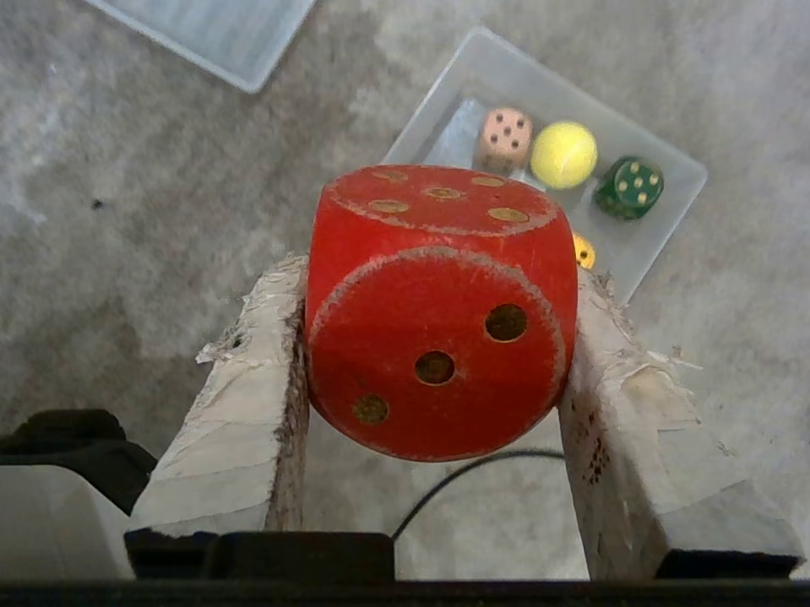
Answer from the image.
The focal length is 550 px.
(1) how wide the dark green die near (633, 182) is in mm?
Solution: 54 millimeters
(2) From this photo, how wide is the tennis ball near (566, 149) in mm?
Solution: 61 millimeters
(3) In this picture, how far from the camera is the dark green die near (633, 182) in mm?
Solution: 518 millimeters
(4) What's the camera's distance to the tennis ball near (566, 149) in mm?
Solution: 516 millimeters
